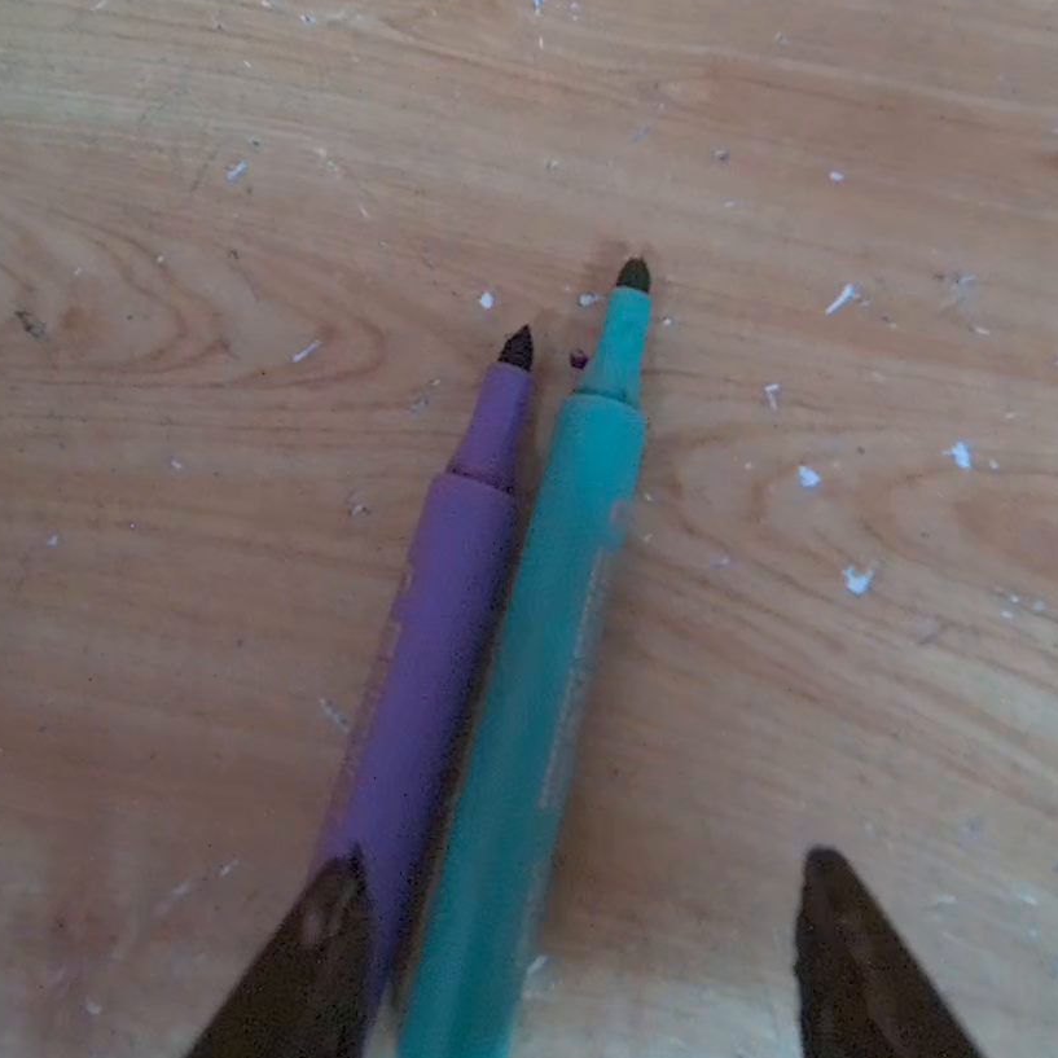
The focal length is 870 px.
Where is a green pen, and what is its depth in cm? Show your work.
Location: (534, 680)
Edge pixels: (485, 687), (581, 710)
Span in the image = sqrt((581 - 485)^2 + (710 - 687)^2) = 99 px
Real span ≈ 1.5 cm
Depth = focal length * real span / span in the image = 870 * 1.5 / 99 = 13.2 cm
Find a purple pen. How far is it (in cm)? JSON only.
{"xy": [438, 627], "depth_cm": 13.3}
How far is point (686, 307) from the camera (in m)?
0.159
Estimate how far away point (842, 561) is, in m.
0.148
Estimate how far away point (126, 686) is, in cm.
14.2
